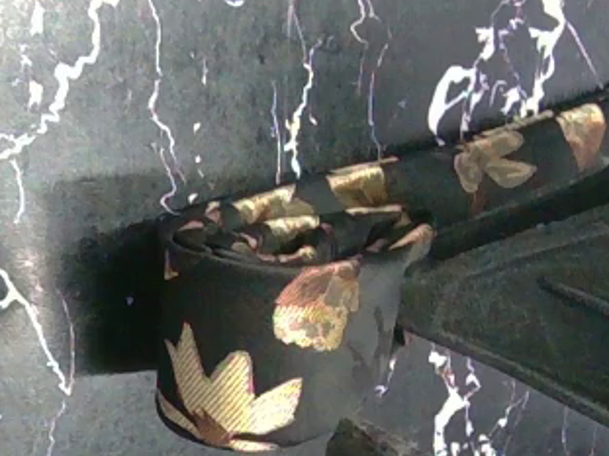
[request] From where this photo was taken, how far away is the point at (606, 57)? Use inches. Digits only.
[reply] 12.3
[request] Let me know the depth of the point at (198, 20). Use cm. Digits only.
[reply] 20.3
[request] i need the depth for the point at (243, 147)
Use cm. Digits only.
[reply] 21.7
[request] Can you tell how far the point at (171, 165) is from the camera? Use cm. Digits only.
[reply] 20.3
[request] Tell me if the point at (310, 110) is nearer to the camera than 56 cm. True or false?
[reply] true
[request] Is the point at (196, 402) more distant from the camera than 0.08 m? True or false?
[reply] true
